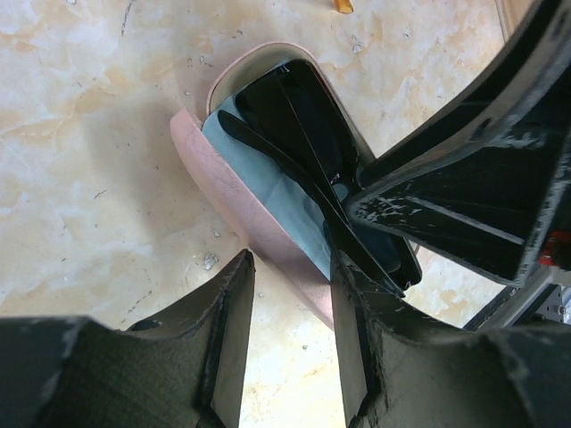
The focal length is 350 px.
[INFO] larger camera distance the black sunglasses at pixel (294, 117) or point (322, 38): point (322, 38)
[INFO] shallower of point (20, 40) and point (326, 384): point (20, 40)
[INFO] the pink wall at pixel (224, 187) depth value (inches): 5.6
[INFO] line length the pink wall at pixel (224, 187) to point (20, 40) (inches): 3.7
